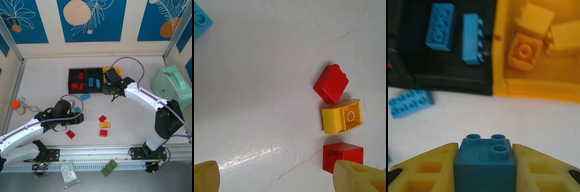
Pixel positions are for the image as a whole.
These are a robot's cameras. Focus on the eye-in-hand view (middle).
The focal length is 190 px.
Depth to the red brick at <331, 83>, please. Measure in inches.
Roughly 9.0 inches from the viewpoint.
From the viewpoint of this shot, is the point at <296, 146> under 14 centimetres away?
no
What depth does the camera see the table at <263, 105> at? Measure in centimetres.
19.3 centimetres from the camera.
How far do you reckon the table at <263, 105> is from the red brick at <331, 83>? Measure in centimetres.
About 8.7 centimetres.
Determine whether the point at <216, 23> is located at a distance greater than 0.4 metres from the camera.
no
